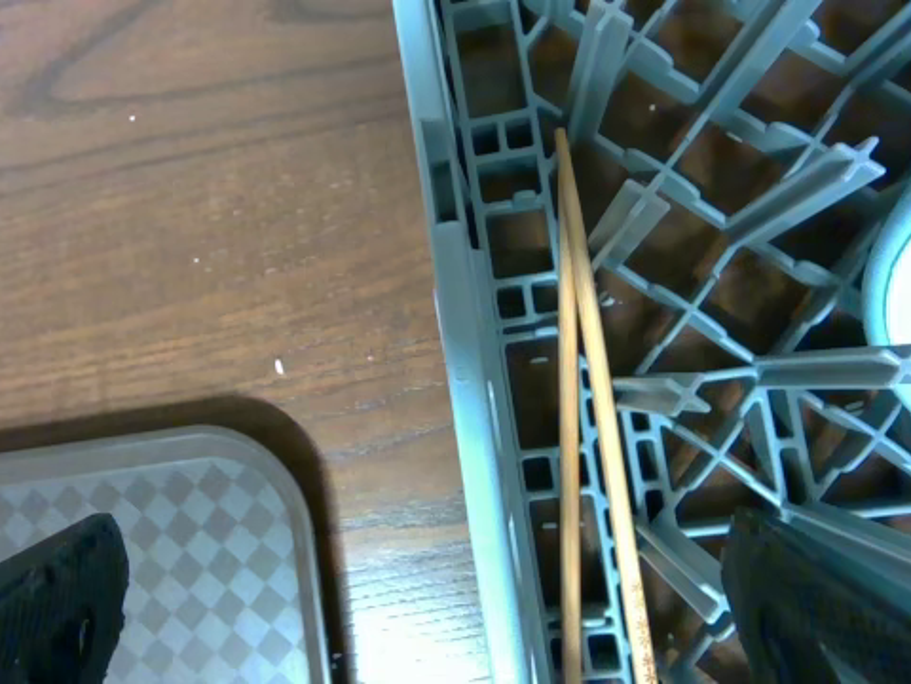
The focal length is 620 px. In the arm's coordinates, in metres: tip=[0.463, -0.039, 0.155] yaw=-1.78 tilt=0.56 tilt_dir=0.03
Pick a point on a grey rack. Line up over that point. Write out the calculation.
Grey rack: pixel (725, 411)
Going straight down, the gripper lands at: (469, 469)
Offset right in the picture ≈ 0.098 m
Offset up in the picture ≈ 0.025 m
Picture right, in the arm's axes = (cos(yaw), sin(yaw)) = (cos(-1.78), sin(-1.78)) = (-0.208, -0.978)
Picture up, in the arm's axes = (-sin(yaw), cos(yaw)) = (0.978, -0.208)
Move = offset right · picture right + offset up · picture up = 0.098 · (-0.208, -0.978) + 0.025 · (0.978, -0.208) = (0.004, -0.101) m
Goal = tip + move = (0.463, -0.039) + (0.004, -0.101) = (0.467, -0.140) m
Length of the move = √(0.004² + (-0.101)²) = 0.101 m
Already lined up (within 0.02 m)? 0.101 ≥ 0.02, so no
